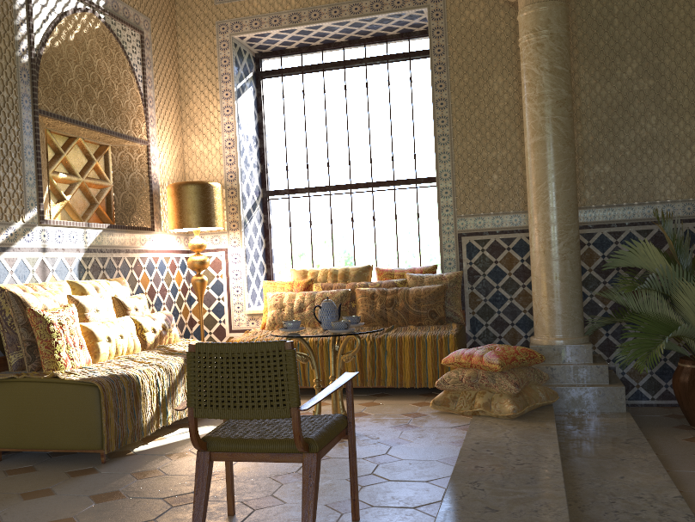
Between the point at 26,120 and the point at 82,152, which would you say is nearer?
the point at 26,120

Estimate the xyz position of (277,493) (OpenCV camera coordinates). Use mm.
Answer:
(-494, 1648, 5355)

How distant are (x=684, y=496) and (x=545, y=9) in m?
5.62

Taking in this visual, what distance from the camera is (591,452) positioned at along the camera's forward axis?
684cm

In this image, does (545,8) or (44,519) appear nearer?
(44,519)

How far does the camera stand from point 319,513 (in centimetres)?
487

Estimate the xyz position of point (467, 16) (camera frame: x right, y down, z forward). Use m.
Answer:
(1.58, -3.21, 10.16)

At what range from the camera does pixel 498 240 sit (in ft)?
33.1

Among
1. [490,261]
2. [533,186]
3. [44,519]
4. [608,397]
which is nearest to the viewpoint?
[44,519]

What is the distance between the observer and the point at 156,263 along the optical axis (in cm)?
1012

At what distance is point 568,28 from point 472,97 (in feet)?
4.92

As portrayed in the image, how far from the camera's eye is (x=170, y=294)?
1045cm

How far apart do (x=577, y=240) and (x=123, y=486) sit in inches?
233

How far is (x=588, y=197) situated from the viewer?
9828 mm

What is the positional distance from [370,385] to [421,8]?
507cm

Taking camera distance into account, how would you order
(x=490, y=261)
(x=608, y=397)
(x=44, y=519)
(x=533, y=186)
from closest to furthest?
(x=44, y=519) → (x=608, y=397) → (x=533, y=186) → (x=490, y=261)

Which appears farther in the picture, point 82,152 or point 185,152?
point 185,152

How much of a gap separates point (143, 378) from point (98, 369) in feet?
1.38

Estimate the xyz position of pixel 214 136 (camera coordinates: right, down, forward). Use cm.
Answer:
(-193, -181, 1100)

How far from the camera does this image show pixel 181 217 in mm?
9896

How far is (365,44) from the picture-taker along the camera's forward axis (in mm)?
11509

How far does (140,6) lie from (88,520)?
734cm

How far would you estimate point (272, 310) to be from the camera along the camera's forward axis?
10.0 metres
